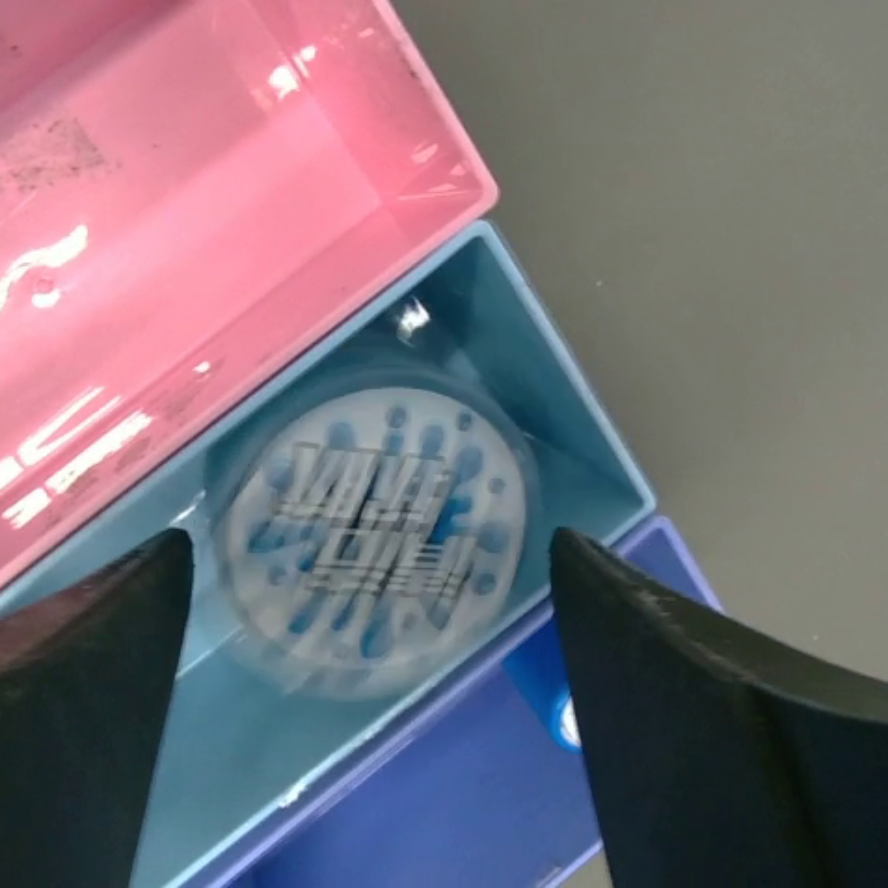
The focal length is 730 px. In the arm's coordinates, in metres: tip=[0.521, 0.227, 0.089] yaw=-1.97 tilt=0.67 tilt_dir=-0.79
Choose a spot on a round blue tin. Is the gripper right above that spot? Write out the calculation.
Round blue tin: pixel (367, 535)
Where the gripper would land: (370, 546)
Offset right in the image ≈ -0.003 m
Offset up in the image ≈ 0.006 m
Image right, in the arm's axes = (cos(yaw), sin(yaw)) = (cos(-1.97), sin(-1.97)) = (-0.389, -0.921)
Image up, in the arm's axes = (-sin(yaw), cos(yaw)) = (0.921, -0.389)
Move = offset right × image right + offset up × image up = -0.003 × (-0.389, -0.921) + 0.006 × (0.921, -0.389) = (0.007, 0.000) m
New position = tip + move = (0.521, 0.227) + (0.007, 0.000) = (0.528, 0.227) m
Length of the move = √(0.007² + 0.000²) = 0.007 m
Lined up (within 0.02 m)? 0.007 < 0.02, so yes
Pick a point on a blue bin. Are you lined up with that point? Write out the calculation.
Blue bin: pixel (576, 442)
Where the gripper would land: (370, 546)
Offset right in the image ≈ 0.049 m
Offset up in the image ≈ 0.017 m
Image right, in the arm's axes = (cos(yaw), sin(yaw)) = (cos(-1.97), sin(-1.97)) = (-0.389, -0.921)
Image up, in the arm's axes = (-sin(yaw), cos(yaw)) = (0.921, -0.389)
Move = offset right × image right + offset up × image up = 0.049 × (-0.389, -0.921) + 0.017 × (0.921, -0.389) = (-0.003, -0.052) m
New position = tip + move = (0.521, 0.227) + (-0.003, -0.052) = (0.518, 0.175) m
Length of the move = √((-0.003)² + (-0.052)²) = 0.052 m
Lined up (within 0.02 m)? 0.052 ≥ 0.02, so no
